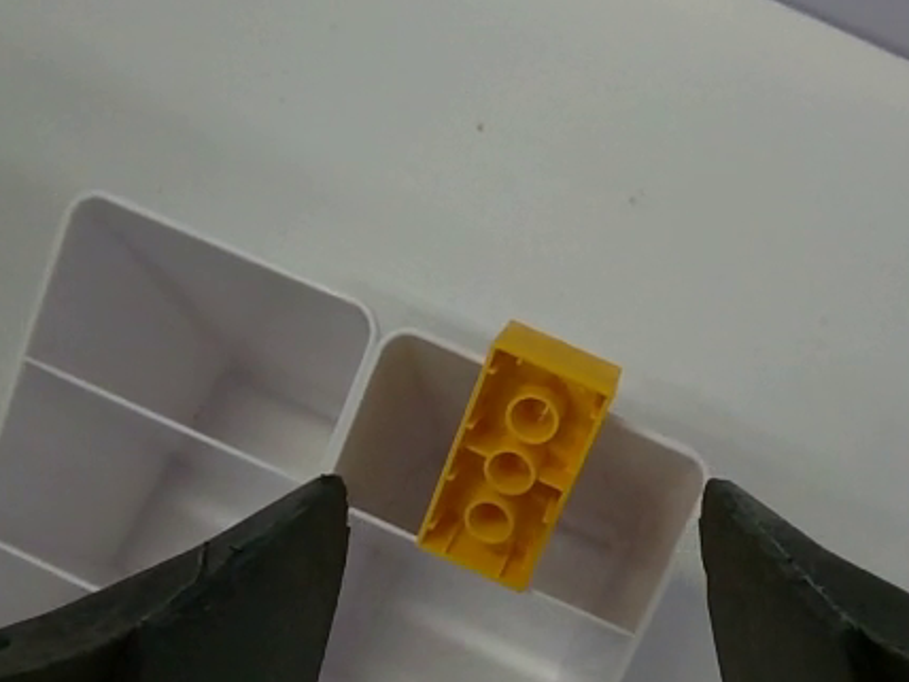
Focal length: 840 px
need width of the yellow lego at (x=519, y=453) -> 3cm
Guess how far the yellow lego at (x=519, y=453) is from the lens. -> 20cm
